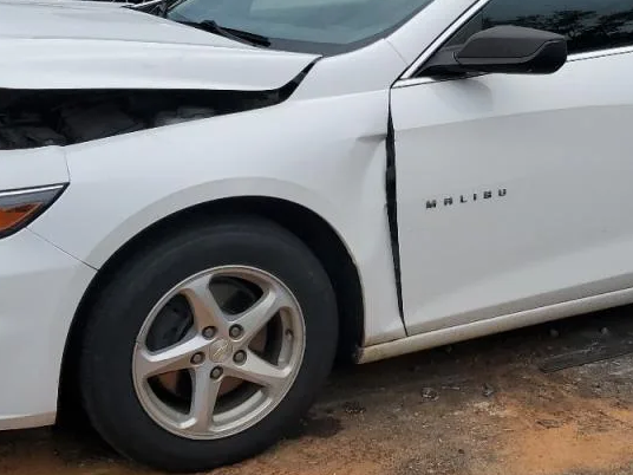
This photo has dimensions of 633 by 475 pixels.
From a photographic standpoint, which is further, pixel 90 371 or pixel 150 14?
pixel 150 14

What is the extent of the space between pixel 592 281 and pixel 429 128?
2.89 ft

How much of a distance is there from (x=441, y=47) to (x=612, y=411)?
1.34 m

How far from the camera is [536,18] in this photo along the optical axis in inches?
153

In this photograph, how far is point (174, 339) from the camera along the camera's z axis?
341 centimetres

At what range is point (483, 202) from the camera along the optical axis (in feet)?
12.3

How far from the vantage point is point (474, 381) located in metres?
4.23

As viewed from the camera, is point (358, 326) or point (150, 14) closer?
point (358, 326)

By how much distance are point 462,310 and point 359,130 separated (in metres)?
0.70

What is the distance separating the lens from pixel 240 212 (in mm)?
3441

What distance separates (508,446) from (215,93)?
4.59 feet

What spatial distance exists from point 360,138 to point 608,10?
111cm

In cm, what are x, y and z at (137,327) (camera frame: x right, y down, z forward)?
(-47, 24, 328)

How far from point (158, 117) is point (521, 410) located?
1530mm

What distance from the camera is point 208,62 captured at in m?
3.48

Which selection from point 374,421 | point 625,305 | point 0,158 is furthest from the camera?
point 625,305

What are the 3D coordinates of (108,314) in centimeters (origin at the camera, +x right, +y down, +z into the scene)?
(-54, 20, 324)

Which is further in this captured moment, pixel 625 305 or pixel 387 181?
pixel 625 305

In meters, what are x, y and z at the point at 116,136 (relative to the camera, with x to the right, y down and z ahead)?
(-0.53, -0.27, 3.31)

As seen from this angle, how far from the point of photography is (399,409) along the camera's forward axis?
4.02 metres

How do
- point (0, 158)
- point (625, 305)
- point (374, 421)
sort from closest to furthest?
point (0, 158)
point (374, 421)
point (625, 305)

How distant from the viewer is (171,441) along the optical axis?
344 cm

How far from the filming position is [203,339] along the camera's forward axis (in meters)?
3.40
